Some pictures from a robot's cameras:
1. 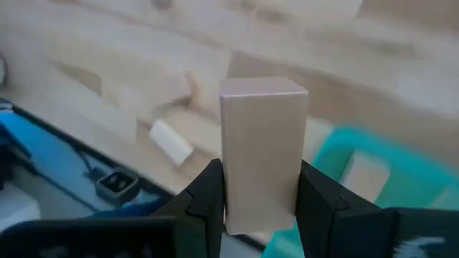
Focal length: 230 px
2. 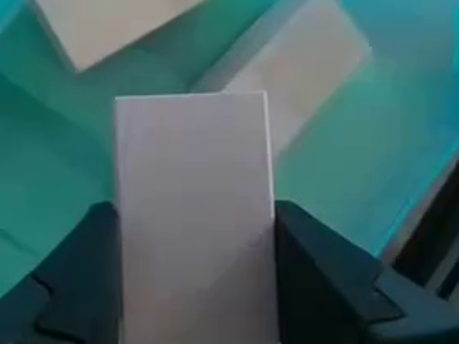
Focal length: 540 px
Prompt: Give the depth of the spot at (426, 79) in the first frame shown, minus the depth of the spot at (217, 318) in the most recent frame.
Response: 89 mm.

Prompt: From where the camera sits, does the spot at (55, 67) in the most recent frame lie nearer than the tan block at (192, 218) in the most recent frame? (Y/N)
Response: N.

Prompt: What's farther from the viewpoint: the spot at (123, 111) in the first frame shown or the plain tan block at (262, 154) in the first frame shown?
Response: The spot at (123, 111) in the first frame shown.

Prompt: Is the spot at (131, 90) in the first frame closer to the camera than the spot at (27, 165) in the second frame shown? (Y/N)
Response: N.

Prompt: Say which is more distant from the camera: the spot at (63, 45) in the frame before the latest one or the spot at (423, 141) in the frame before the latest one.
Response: The spot at (63, 45) in the frame before the latest one.

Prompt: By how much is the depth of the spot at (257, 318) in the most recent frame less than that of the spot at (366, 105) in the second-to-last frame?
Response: 111 mm.

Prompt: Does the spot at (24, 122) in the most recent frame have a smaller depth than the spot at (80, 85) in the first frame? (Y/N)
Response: Y.

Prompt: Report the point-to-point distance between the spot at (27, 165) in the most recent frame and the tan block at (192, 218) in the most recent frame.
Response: 101 mm.

